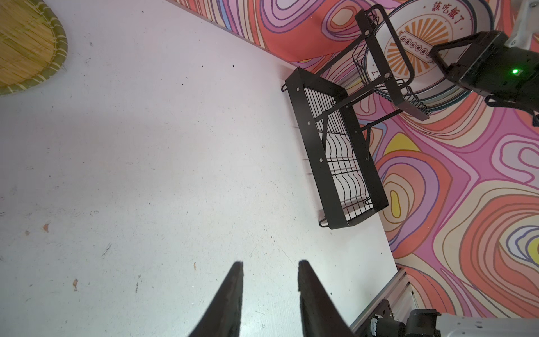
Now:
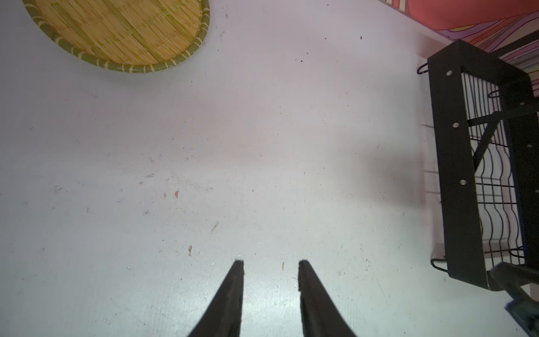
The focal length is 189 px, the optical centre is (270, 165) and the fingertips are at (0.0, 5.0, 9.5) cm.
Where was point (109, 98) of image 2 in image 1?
out of view
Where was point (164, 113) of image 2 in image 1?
[14, 141]
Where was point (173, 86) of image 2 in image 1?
[25, 112]
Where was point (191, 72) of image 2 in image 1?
[50, 96]
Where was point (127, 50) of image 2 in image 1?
out of view
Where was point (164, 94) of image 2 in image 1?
[11, 122]
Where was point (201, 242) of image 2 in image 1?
[90, 272]
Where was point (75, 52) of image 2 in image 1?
out of view
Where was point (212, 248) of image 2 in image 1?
[106, 273]
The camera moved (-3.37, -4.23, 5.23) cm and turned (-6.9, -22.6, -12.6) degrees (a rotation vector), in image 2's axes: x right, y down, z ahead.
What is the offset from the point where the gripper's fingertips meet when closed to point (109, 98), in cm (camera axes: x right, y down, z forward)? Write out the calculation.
Same point in image 1: out of view, so can't triangulate
Depth by eye ≈ 21.2 cm
Right of the camera ≈ -18.1 cm
Down from the camera ≈ -7.0 cm
Offset = (right, down, depth) - fingertips = (-18.1, -7.0, 21.2) - (0.0, 5.0, 9.5) = (-18.1, -12.0, 11.7) cm
Between the fingers? no
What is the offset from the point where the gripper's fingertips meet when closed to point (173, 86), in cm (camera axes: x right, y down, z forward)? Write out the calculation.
Same point in image 1: (25, 112)
Lens distortion: small, but non-square pixels can throw off triangulation
Depth by eye ≈ 23.7 cm
Right of the camera ≈ -12.2 cm
Down from the camera ≈ -9.3 cm
Offset = (right, down, depth) - fingertips = (-12.2, -9.3, 23.7) - (0.0, 5.0, 9.5) = (-12.2, -14.3, 14.2) cm
Between the fingers? no
